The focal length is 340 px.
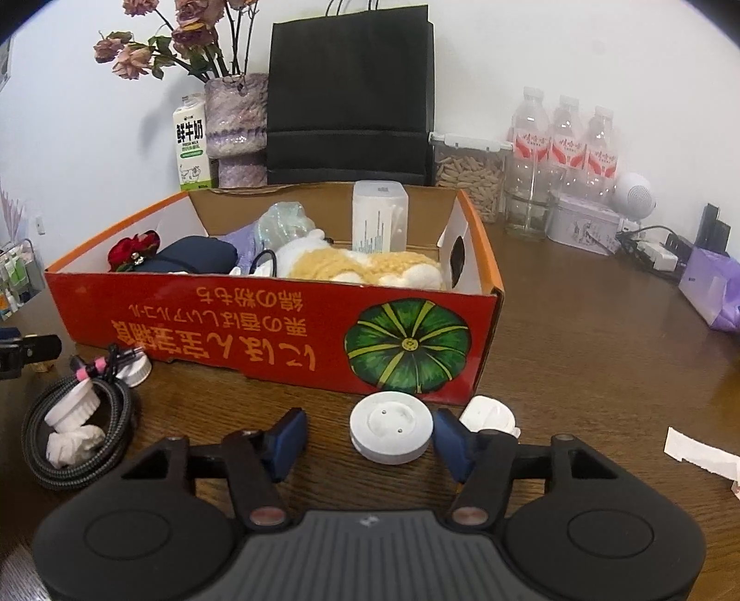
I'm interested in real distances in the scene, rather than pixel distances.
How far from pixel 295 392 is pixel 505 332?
15.6 centimetres

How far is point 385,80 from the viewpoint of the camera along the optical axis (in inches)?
15.02

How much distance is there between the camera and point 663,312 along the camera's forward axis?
0.913ft

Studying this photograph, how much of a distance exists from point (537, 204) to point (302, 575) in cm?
49.1

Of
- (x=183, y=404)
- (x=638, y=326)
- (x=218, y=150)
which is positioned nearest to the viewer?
(x=183, y=404)

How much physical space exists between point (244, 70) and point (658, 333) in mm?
665

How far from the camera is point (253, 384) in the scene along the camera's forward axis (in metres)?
0.194

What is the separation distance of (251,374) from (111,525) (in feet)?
0.506

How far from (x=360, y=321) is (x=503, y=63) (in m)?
0.543

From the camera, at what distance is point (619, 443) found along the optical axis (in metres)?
0.154

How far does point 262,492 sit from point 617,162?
2.157 feet

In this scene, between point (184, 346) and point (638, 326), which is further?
point (638, 326)

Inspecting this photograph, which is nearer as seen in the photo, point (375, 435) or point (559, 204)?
point (375, 435)

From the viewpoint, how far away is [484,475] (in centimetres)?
7.1

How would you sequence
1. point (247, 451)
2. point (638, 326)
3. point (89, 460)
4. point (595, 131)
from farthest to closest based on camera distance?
point (595, 131) → point (638, 326) → point (89, 460) → point (247, 451)

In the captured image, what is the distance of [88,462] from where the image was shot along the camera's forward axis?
0.122 meters

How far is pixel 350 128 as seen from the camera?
0.437m

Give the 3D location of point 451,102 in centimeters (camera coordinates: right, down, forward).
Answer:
(13.4, -38.3, 46.6)

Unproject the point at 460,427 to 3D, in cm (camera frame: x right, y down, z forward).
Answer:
(3.1, 3.2, 11.3)

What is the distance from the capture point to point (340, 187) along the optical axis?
33.9 centimetres

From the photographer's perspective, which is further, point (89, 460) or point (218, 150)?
point (218, 150)

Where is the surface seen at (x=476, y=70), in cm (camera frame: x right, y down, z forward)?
(17.2, -43.0, 42.0)

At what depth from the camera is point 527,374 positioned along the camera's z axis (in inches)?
8.09
